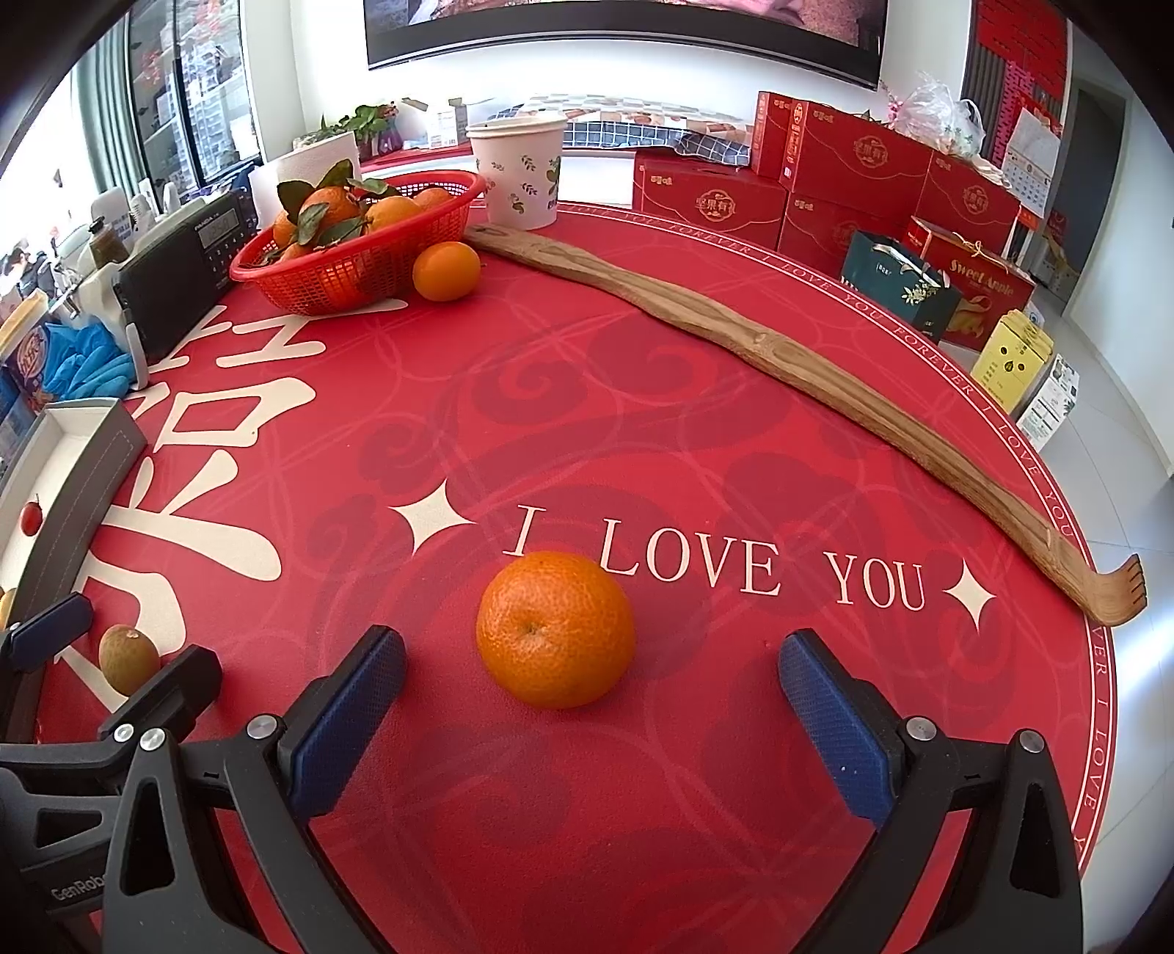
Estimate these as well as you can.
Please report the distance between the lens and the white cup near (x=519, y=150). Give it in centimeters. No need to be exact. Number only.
22
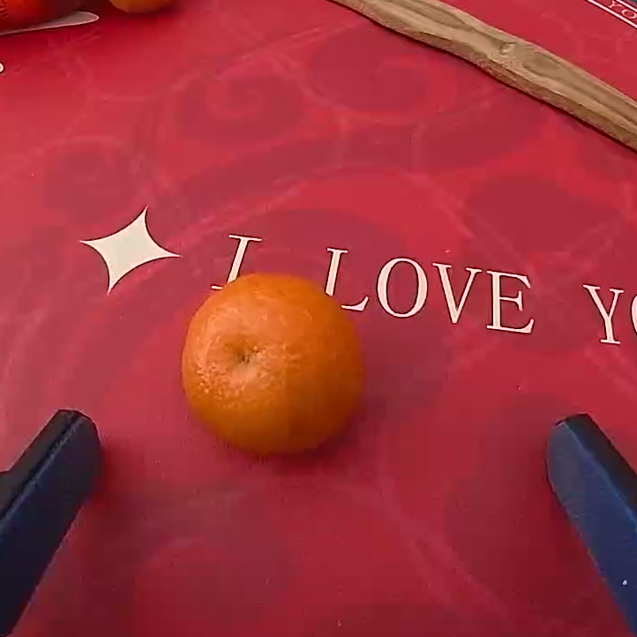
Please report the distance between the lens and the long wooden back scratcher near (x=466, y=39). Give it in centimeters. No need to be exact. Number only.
19
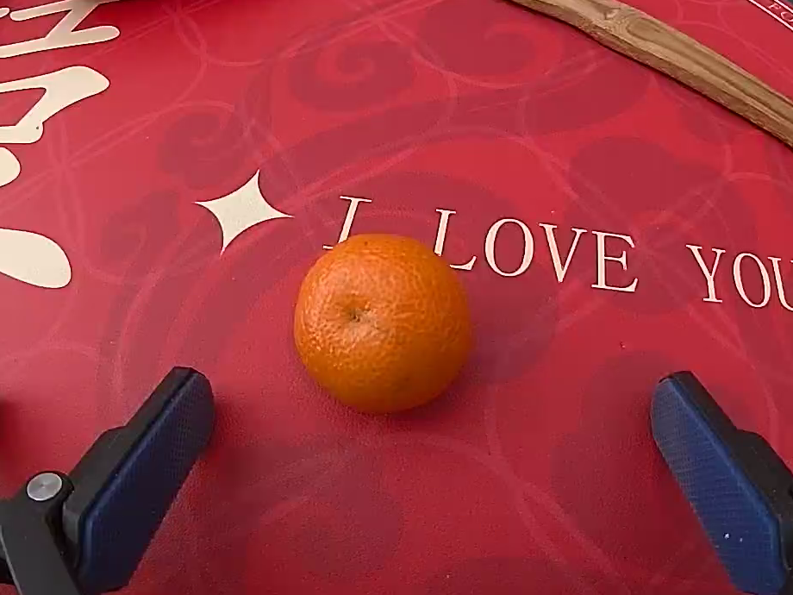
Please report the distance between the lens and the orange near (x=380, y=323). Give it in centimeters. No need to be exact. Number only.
9
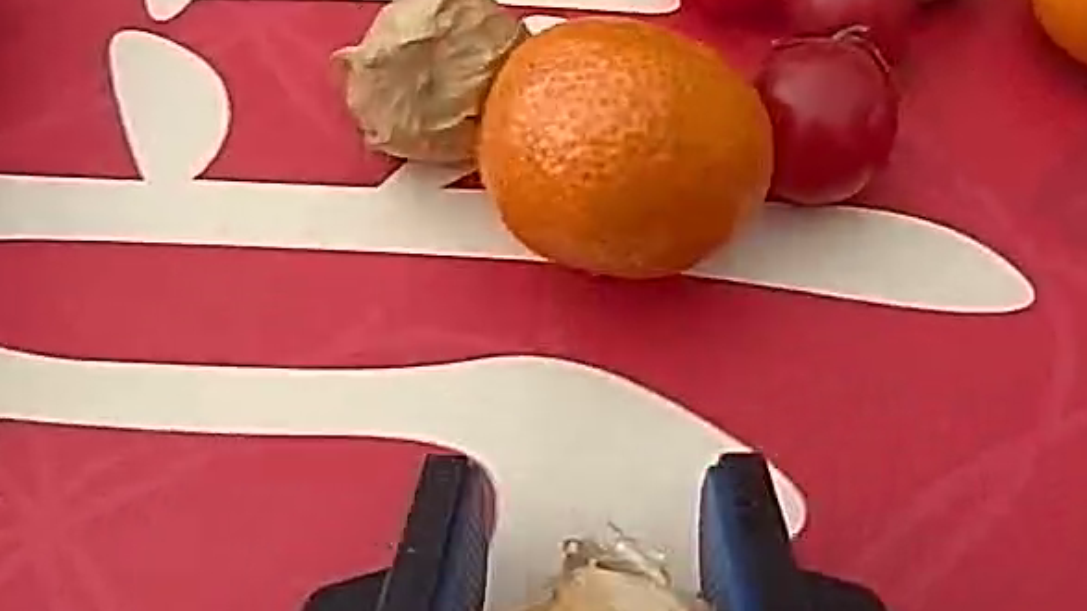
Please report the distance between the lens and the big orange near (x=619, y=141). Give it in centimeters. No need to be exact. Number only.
13
